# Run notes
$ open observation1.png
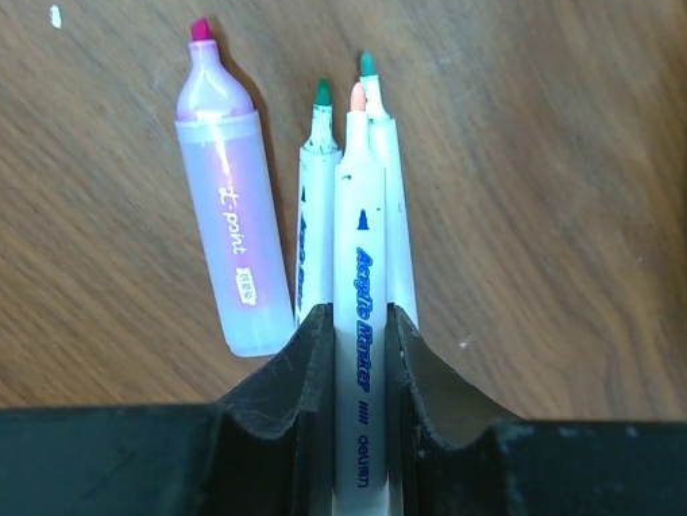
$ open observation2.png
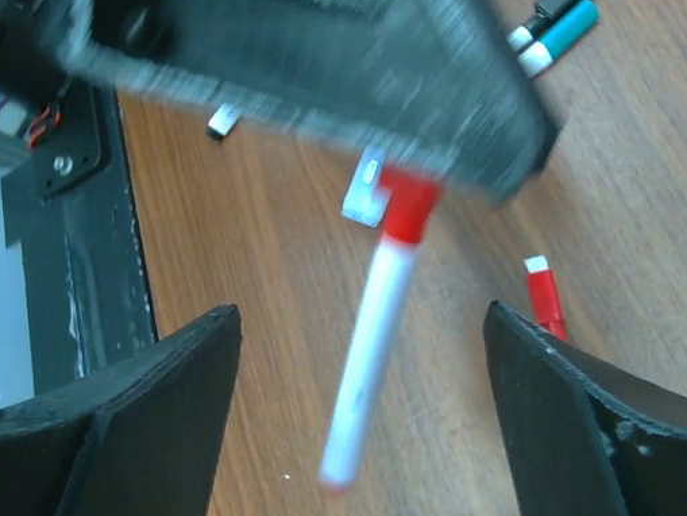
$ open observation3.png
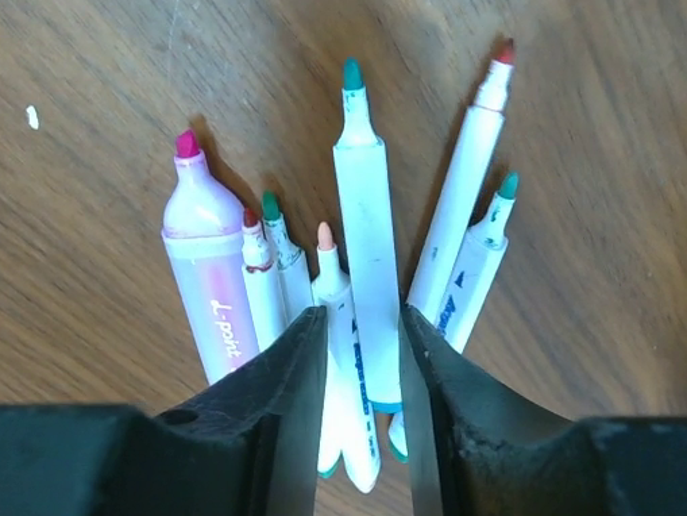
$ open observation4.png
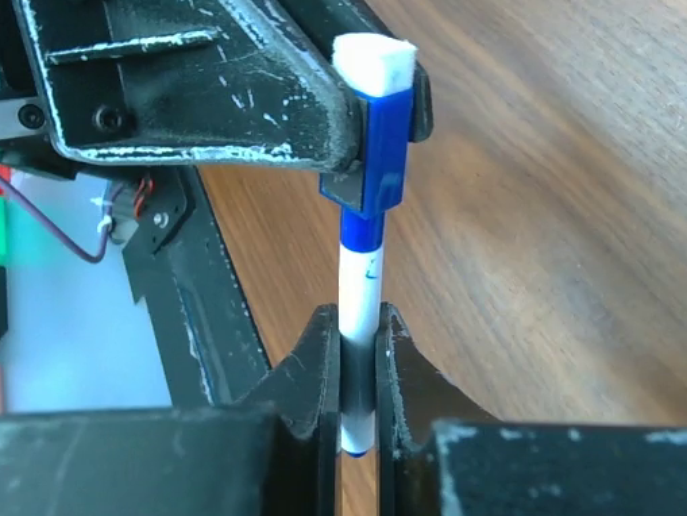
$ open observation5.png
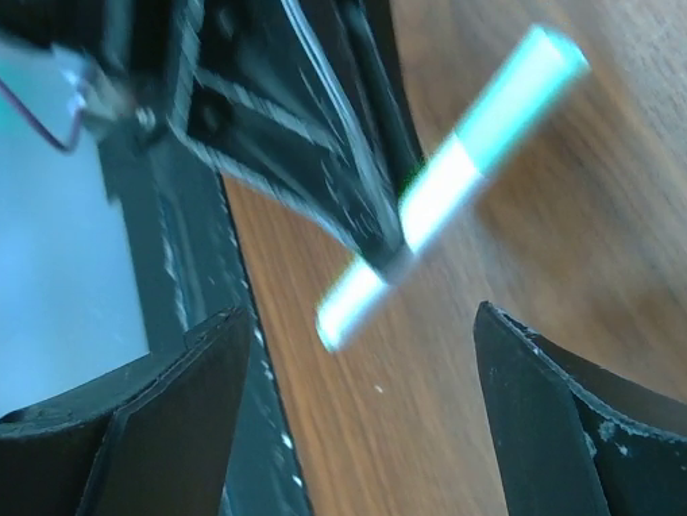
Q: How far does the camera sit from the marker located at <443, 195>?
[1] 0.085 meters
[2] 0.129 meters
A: 2
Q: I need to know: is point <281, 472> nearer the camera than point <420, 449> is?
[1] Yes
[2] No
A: 2
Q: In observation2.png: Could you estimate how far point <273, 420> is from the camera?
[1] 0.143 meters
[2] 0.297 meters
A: 2
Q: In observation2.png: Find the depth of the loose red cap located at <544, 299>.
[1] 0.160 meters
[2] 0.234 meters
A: 2
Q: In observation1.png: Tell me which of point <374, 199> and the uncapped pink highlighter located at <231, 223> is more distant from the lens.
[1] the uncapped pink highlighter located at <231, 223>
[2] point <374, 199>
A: 1
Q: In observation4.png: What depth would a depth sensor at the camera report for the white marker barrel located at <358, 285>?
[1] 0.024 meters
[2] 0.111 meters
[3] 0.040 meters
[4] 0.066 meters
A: 2
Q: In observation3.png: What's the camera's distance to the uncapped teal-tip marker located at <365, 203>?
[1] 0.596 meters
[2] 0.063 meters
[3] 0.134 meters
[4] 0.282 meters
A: 3
